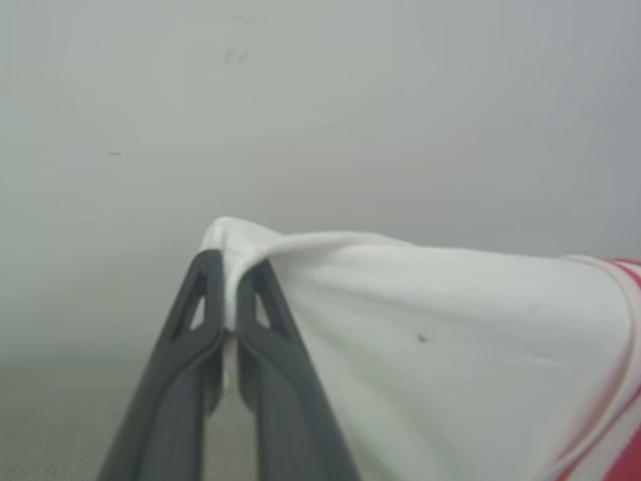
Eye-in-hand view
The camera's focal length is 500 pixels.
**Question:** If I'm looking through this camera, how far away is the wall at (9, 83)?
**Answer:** about 38.6 cm

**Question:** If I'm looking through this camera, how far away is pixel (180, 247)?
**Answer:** about 50.0 cm

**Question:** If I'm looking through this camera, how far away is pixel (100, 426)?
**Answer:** about 36.3 cm

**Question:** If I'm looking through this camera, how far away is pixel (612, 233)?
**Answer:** about 60.4 cm

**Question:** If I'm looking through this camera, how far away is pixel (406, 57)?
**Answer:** about 44.9 cm

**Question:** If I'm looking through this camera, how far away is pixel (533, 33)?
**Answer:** about 46.1 cm

